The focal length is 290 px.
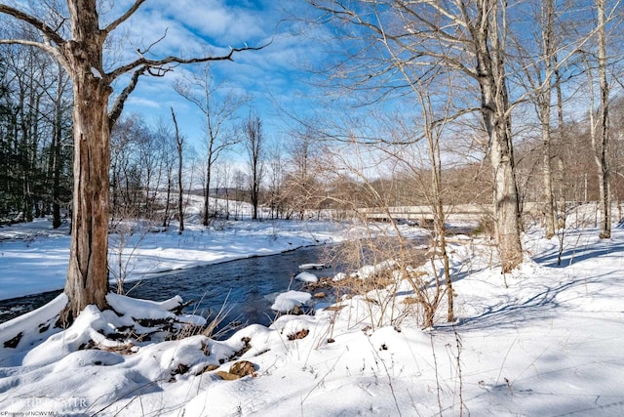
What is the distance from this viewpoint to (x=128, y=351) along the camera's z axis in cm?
349

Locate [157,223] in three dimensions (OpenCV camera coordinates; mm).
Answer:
(-9112, 862, 16859)

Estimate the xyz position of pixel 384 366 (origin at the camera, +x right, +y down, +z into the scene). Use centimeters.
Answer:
(53, 115, 208)

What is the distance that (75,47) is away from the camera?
3875 millimetres

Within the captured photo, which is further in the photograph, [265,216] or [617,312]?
[265,216]

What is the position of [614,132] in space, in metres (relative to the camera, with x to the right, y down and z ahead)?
(15.45, -3.88, 14.59)

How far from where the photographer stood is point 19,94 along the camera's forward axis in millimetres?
17531

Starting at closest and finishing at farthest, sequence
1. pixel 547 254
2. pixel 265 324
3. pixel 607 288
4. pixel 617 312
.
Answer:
pixel 617 312
pixel 607 288
pixel 265 324
pixel 547 254

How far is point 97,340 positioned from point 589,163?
56.1 feet

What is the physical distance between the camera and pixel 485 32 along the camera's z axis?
500 centimetres

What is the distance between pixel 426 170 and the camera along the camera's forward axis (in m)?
3.14

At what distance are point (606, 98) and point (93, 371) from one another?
513 inches

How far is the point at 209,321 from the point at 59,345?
2.40 metres

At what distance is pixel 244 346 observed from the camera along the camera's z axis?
3.74 meters

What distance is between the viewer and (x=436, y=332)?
8.76 feet

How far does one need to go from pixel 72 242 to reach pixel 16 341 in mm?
1286

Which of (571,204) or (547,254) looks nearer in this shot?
(547,254)

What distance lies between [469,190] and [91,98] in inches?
214

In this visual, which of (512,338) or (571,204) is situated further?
(571,204)

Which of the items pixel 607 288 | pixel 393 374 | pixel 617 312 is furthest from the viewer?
pixel 607 288

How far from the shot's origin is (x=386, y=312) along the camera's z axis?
13.2 ft

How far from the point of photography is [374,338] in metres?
2.62

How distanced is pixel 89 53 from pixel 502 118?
257 inches
